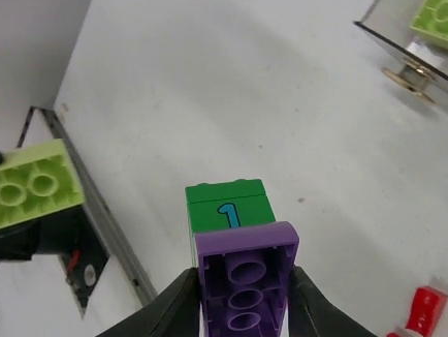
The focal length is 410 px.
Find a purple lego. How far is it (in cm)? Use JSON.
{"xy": [245, 262], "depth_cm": 13.1}
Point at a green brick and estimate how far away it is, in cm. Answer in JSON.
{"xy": [36, 184], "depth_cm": 21.0}
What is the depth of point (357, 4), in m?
0.32
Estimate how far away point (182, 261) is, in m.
0.45
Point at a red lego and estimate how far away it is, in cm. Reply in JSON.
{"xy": [428, 303], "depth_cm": 25.8}
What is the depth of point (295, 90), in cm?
35.6
